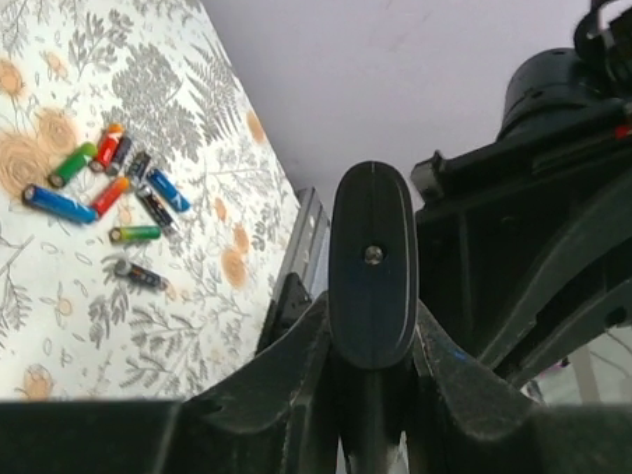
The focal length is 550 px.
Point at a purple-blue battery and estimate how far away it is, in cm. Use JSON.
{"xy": [39, 197], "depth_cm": 29.3}
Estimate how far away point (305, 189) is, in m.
0.773
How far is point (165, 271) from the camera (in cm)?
39.7
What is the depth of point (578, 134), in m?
0.189
